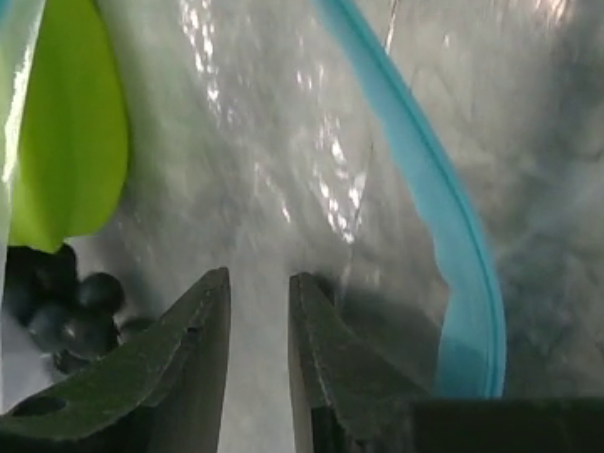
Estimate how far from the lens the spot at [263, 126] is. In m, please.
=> 0.143
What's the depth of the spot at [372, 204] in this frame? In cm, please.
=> 12.2
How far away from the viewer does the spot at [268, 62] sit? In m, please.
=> 0.134
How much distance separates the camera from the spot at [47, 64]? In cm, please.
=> 16.9
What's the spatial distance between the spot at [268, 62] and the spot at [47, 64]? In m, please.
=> 0.070
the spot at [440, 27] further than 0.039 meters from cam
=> yes
